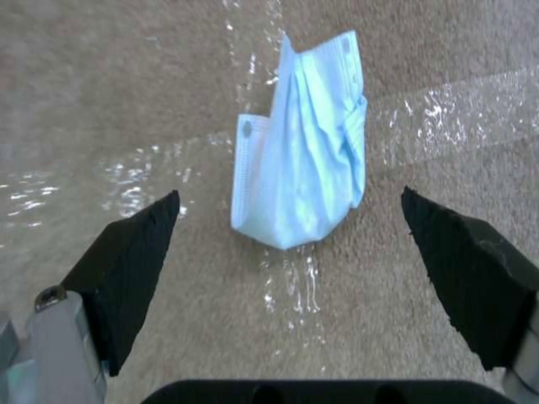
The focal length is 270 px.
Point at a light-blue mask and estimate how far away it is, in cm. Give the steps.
Position in the image: (303, 163)
Edge pixels: (236, 137), (364, 142)
Apparent size = √((364 - 236)² + (142 - 137)²) = 128 px
Actual size ≈ 9.3 cm
Depth = focal length × actual size / apparent size = 270 × 9.3 / 128 = 19.6 cm
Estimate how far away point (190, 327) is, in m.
0.21
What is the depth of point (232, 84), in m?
0.21
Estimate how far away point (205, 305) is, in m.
0.21
